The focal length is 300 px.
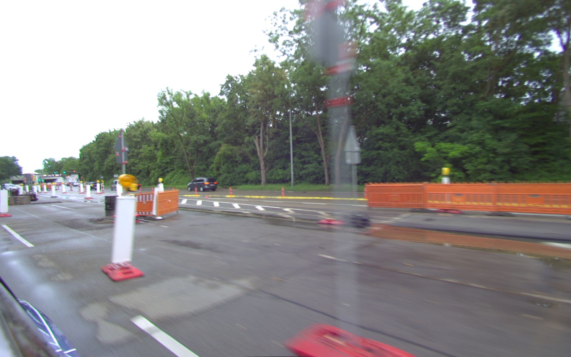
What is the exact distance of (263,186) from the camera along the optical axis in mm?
33240

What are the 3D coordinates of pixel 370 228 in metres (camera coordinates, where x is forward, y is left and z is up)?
(8.60, -2.58, -1.44)

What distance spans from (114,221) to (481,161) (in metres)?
22.3

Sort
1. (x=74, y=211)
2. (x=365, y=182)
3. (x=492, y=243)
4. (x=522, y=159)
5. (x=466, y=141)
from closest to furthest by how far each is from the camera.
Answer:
(x=492, y=243) < (x=74, y=211) < (x=522, y=159) < (x=466, y=141) < (x=365, y=182)

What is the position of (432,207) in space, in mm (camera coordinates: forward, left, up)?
(10997, -5600, -1087)

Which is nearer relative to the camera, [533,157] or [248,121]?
[533,157]

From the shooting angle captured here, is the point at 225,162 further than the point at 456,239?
Yes

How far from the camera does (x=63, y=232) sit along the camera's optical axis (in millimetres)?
9477

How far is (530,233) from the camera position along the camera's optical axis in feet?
23.1

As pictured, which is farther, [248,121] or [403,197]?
[248,121]

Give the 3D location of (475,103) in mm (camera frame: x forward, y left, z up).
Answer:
(25603, -16799, 6157)

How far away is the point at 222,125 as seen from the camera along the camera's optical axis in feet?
147

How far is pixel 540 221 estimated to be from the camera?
8.52 m

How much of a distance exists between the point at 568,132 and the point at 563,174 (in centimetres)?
356

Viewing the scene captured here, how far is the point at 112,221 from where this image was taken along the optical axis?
1292 cm

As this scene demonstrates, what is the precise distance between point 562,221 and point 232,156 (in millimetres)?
33386

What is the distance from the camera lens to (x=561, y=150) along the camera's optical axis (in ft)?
64.9

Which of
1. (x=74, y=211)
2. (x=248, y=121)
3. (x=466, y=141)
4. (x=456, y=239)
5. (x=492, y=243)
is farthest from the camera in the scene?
(x=248, y=121)

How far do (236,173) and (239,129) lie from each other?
12509 millimetres

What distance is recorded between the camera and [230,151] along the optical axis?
3913 cm

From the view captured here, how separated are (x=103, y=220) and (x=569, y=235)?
15321mm

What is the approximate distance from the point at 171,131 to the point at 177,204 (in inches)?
1521

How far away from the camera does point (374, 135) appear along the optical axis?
82.2ft
